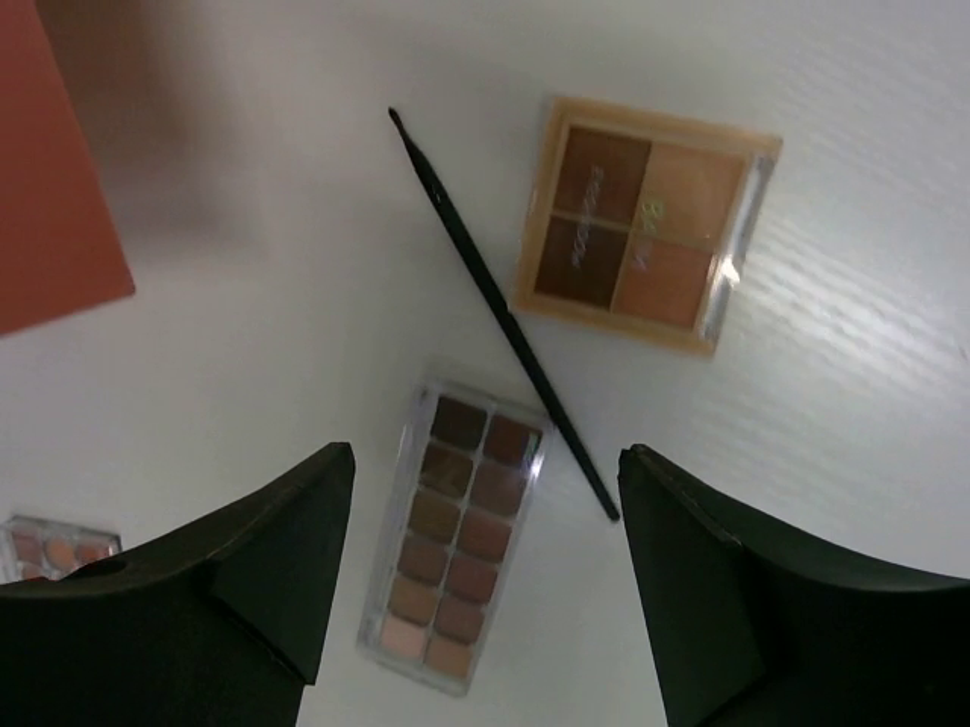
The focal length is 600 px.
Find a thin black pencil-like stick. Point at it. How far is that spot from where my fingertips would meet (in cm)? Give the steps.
Where the fingertips would meet: at (484, 457), depth ≈ 14.9 cm
Thin black pencil-like stick: at (446, 211), depth ≈ 20.2 cm
Forward = object depth - fingertip depth = 20.2 - 14.9 = 5.3 cm
Right of the fingertips ≈ -1.4 cm
Down from the fingertips ≈ -7.6 cm
Total distance = √(forward² + right² + down²) = √(5.3² + (-1.4)² + (-7.6)²) = 9.4 cm
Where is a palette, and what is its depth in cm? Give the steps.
Pixel: (647, 197)
Opposite edges: (616, 330), (669, 115)
Apparent span = √((669 - 616)² + (330 - 115)²) = 221 px
Physical span ≈ 6.7 cm
Depth = focal length · physical span / apparent span = 600 · 6.7 / 221 = 18.2 cm
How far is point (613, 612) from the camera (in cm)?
22.9
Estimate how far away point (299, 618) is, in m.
0.108
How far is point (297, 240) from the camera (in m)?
0.220
